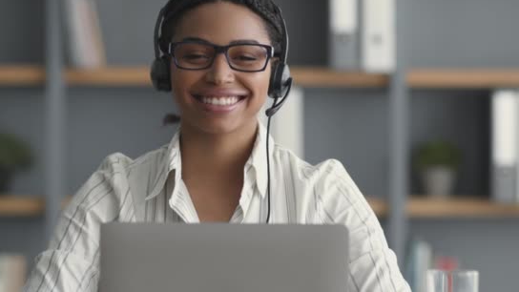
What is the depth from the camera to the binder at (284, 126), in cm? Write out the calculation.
Edges: (298, 86), (298, 156)
True size parallel to the image plane ≈ 22.7 cm
Apparent size = 156 - 86 = 70 px
Focal length ≈ 1570 px
Distance = focal length · true size / apparent size = 1570 · 22.7 / 70 = 509.1 cm
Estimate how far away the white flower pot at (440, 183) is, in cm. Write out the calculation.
Edges: (421, 180), (456, 180)
True size parallel to the image plane ≈ 11.8 cm
Apparent size = 456 - 421 = 35 px
Distance = focal length · true size / apparent size = 1570 · 11.8 / 35 = 529.3 cm
